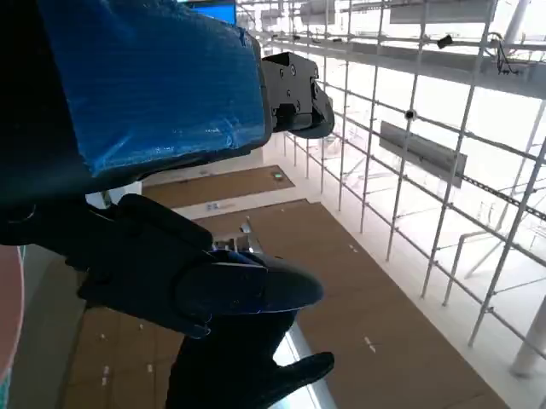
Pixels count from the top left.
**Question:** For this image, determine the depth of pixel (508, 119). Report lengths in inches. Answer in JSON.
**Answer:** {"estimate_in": 94.4}

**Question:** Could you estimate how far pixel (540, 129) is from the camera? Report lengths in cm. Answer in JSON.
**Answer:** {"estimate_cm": 223.5}

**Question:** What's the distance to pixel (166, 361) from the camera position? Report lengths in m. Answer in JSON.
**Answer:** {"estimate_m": 2.337}

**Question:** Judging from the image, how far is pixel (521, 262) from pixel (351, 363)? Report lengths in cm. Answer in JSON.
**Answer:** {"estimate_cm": 153.4}

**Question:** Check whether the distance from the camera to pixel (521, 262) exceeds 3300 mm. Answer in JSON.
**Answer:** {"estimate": false}

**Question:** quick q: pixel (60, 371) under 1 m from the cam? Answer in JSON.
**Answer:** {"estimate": false}

